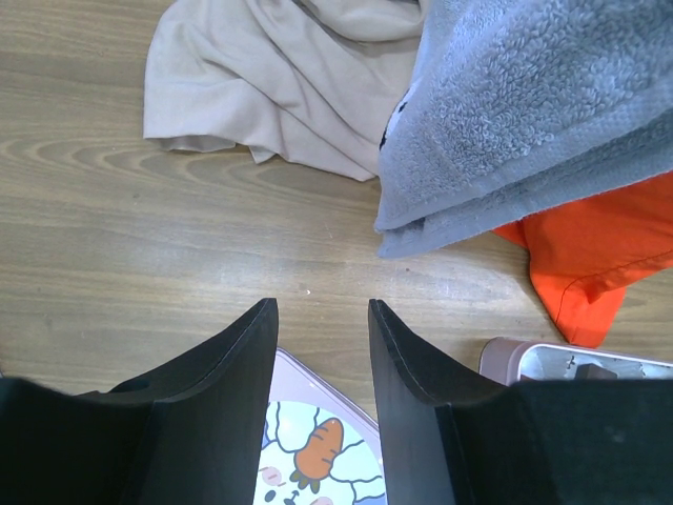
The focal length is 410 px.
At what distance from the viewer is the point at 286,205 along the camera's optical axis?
13.35 inches

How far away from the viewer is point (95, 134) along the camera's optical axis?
32.4 cm

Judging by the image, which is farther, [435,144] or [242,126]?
[242,126]

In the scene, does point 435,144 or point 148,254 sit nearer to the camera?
point 435,144

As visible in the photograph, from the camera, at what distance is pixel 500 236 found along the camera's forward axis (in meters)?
0.360

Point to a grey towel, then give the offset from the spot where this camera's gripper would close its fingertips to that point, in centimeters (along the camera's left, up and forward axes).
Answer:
[526, 116], offset (-5.0, 5.2, -5.4)

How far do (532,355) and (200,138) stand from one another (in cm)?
32.1

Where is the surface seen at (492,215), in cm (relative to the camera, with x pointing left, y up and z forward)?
(-5.2, 1.4, 14.0)

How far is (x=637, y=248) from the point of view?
0.267 m

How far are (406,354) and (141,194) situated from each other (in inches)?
11.73

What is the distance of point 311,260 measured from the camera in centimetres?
33.7

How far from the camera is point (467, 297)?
352 millimetres

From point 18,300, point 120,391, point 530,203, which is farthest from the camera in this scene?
point 18,300

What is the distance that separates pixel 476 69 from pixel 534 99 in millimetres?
16

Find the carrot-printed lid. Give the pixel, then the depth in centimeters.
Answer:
(315,463), 31.1 centimeters

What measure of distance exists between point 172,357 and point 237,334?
0.786 ft

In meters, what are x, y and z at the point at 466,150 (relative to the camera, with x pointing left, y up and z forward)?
(-0.036, 0.030, 0.116)

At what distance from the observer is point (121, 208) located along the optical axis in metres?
0.322

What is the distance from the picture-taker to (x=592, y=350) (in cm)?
31.0
